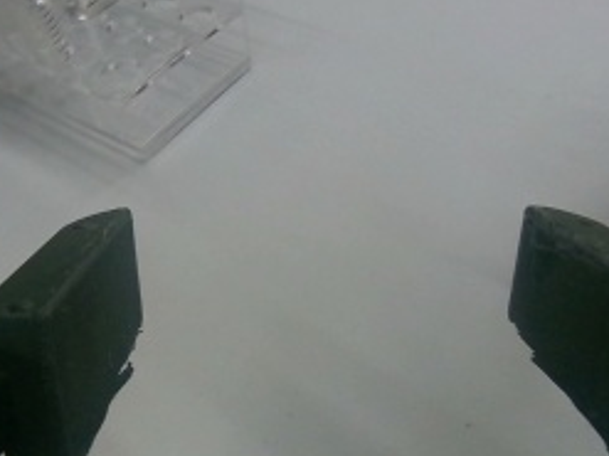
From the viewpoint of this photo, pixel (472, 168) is 22.5 cm away.
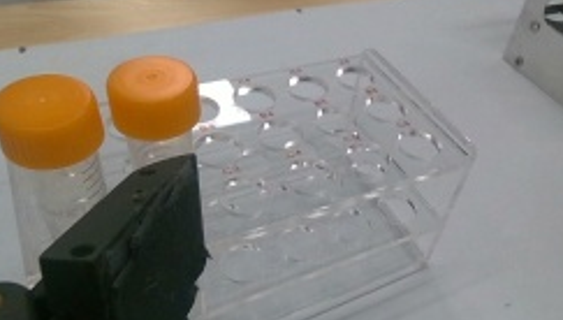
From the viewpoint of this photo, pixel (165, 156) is 13.0 cm away.
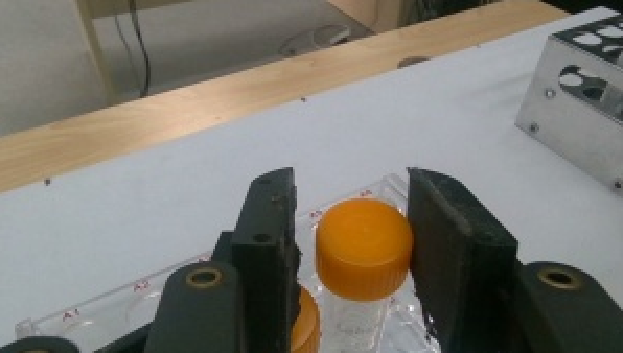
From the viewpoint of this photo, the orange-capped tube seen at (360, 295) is 9.8 cm away.
